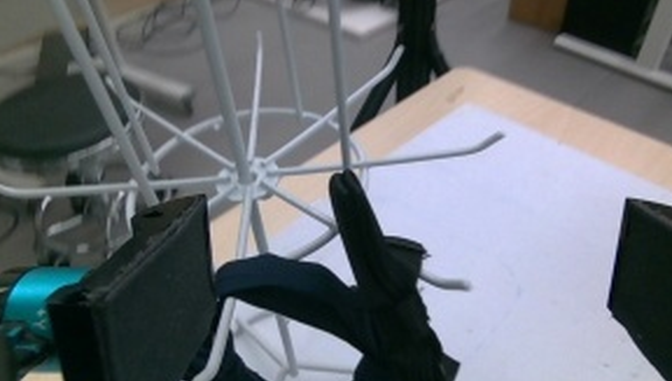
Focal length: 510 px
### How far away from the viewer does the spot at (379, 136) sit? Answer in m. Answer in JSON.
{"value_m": 0.60}

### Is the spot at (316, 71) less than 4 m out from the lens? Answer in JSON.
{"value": true}

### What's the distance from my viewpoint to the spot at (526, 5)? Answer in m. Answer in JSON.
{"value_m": 2.13}

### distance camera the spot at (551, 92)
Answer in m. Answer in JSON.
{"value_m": 1.79}

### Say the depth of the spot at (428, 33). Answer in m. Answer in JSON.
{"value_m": 1.40}

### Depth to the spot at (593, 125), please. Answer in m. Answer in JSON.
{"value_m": 0.61}

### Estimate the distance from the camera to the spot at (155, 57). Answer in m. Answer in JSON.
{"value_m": 2.13}

